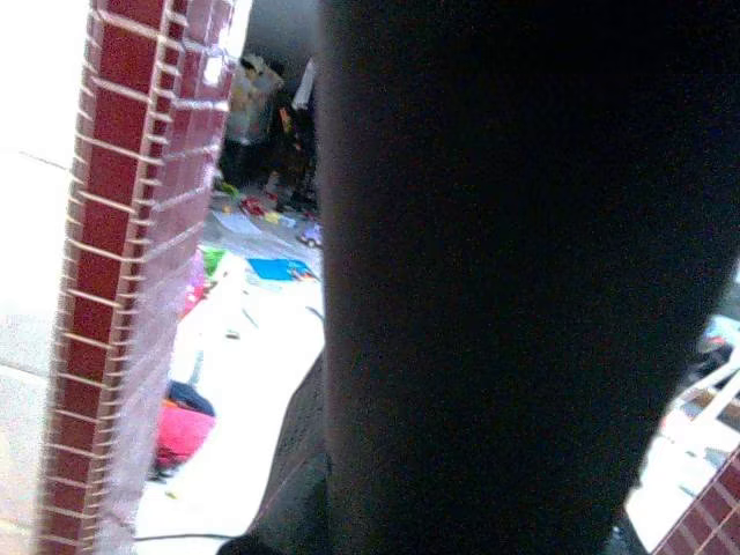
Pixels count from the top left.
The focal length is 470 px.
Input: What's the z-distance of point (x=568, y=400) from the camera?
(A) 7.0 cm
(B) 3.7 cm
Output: (A) 7.0 cm
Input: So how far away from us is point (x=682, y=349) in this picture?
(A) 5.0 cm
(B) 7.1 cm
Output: (B) 7.1 cm
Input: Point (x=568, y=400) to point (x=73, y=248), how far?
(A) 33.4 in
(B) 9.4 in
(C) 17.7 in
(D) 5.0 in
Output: (C) 17.7 in
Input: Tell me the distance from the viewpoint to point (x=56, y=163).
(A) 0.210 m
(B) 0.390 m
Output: (B) 0.390 m
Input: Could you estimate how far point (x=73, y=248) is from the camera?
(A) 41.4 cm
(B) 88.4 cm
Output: (A) 41.4 cm
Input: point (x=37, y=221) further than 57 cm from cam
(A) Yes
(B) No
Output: (B) No
